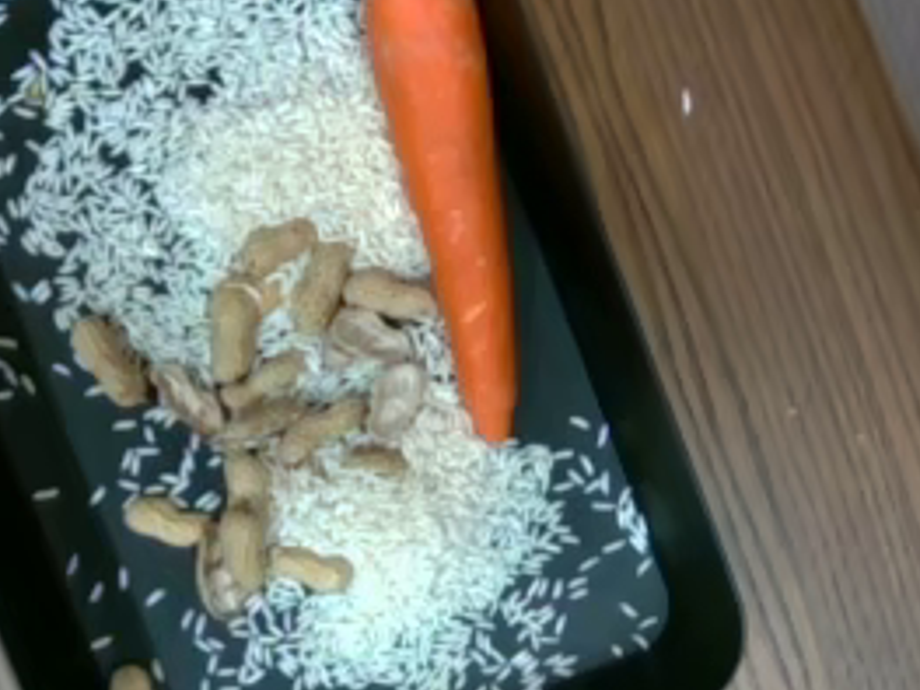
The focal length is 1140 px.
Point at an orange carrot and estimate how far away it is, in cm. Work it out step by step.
Location: (425, 29)
Edge pixels: (409, 202), (498, 183)
Size in the image = sqrt((498 - 409)**2 + (202 - 183)**2) = 91 px
Real size ~ 2.4 cm
Depth = focal length * real size / size in the image = 1140 * 2.4 / 91 = 30.1 cm
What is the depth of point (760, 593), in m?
0.34
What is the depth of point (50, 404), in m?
0.33
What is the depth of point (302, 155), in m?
0.32
